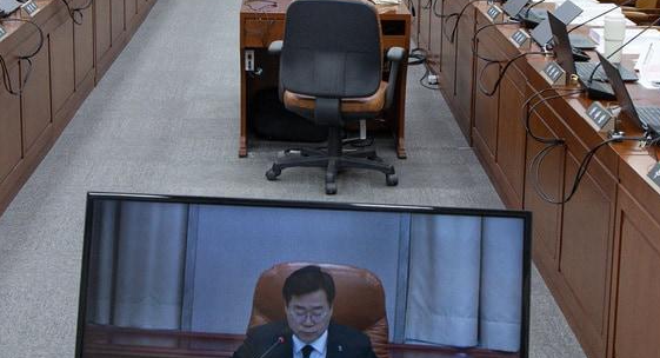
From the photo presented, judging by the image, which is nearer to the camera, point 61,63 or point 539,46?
point 539,46

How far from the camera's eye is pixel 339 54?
449 cm

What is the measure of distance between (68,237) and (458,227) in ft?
8.05

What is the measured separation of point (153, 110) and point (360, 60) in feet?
5.56

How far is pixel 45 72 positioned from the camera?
5.00 m

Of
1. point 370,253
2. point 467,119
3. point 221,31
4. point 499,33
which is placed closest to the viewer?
point 370,253

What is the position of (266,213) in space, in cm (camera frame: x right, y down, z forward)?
(-10, 5, 188)

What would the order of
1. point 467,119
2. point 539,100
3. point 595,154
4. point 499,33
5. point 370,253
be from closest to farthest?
1. point 370,253
2. point 595,154
3. point 539,100
4. point 499,33
5. point 467,119

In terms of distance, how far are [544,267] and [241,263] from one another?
6.85ft

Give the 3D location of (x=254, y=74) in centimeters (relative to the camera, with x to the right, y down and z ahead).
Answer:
(-33, -45, 518)

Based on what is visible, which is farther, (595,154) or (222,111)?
(222,111)

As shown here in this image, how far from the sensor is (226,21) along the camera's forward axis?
8.25 m

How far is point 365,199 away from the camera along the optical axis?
14.9 feet

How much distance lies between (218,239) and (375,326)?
280mm

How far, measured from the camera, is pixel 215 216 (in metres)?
1.89

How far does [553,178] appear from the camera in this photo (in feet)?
12.0

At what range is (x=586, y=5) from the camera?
4532 mm

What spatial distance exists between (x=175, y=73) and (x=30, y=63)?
6.79ft

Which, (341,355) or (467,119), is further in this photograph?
(467,119)

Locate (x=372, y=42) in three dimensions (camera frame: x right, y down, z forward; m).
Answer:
(0.16, -0.51, 4.47)

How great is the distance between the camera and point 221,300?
6.20ft

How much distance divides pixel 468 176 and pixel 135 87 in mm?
2195

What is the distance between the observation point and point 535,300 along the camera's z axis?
12.0ft
